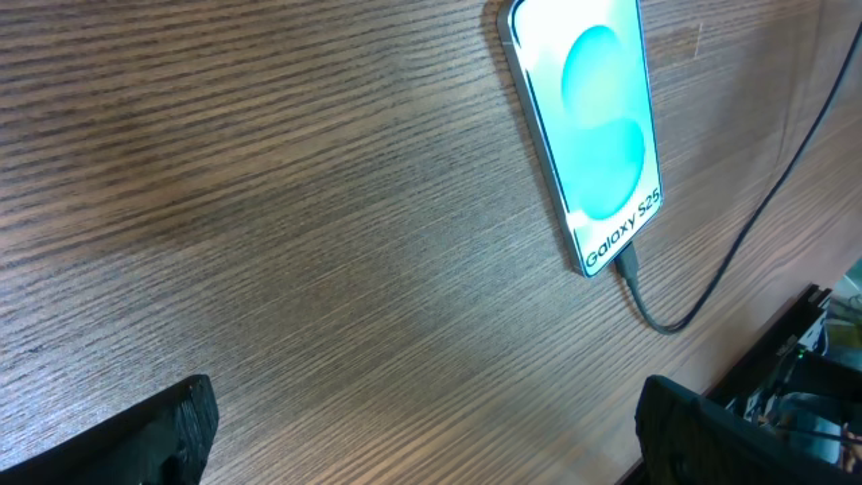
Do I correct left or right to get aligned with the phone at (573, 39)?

To reach the phone at (573, 39), the hand has to go right.

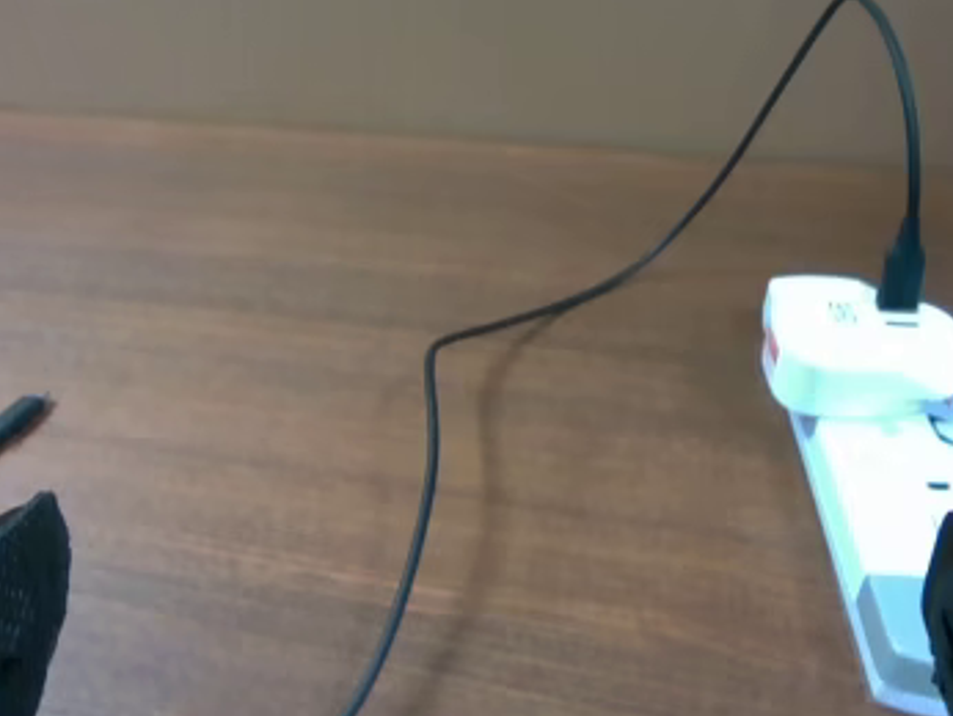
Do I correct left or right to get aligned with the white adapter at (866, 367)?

To reach the white adapter at (866, 367), the hand has to go right.

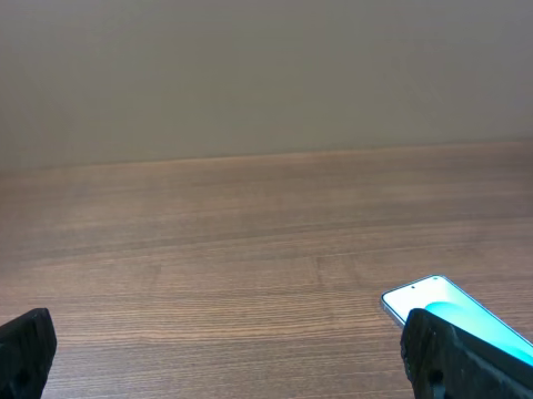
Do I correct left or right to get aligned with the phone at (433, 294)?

To reach the phone at (433, 294), the hand has to go right.

